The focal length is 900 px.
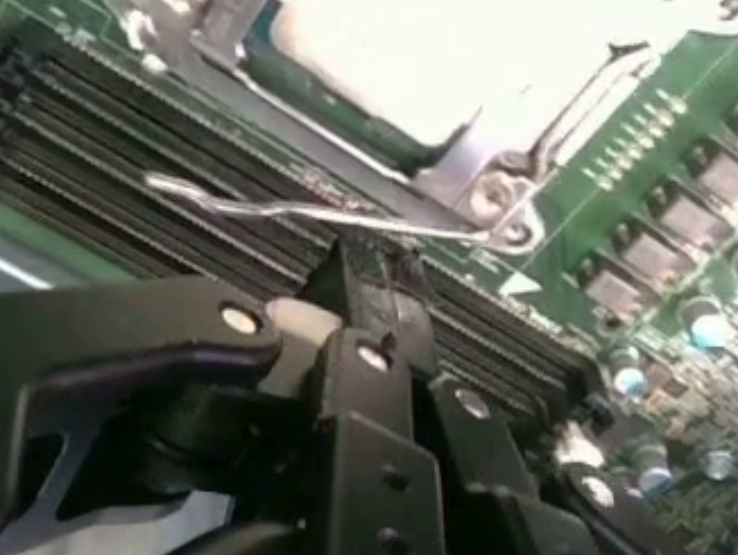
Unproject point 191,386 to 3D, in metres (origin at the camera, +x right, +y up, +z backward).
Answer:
(-0.021, -0.013, -0.102)

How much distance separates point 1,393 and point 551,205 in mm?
131

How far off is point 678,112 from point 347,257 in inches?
2.83

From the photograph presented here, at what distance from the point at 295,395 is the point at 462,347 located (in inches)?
3.73

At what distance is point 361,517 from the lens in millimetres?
82

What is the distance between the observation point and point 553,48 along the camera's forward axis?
0.531 ft

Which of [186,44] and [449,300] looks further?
[449,300]

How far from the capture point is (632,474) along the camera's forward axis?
0.715 ft

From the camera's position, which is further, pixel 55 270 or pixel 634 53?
pixel 55 270

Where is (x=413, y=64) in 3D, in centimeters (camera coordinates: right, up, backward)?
(0.7, 3.7, -16.2)

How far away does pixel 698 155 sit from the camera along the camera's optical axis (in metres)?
0.178

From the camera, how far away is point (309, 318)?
0.428 feet

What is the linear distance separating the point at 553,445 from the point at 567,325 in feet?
0.089

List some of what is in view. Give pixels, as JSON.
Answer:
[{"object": "thin wire locking lever", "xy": [309, 209]}]

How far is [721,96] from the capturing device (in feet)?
0.568

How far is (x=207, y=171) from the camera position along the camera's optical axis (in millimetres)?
180

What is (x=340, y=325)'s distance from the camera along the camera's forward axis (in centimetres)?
13.3

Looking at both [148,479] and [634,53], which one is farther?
[634,53]
